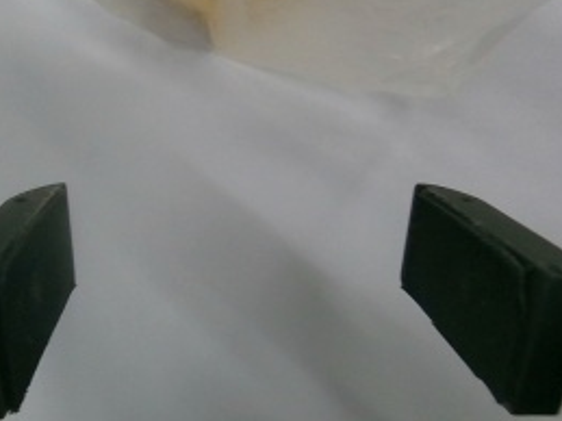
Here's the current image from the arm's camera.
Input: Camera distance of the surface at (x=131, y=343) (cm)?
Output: 13.7 cm
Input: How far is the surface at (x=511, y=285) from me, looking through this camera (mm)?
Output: 76 mm
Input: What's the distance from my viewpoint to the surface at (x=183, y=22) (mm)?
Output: 191 mm
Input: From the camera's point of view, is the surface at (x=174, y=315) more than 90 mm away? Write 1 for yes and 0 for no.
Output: 1
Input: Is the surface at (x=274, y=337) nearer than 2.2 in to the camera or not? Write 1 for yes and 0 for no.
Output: 0
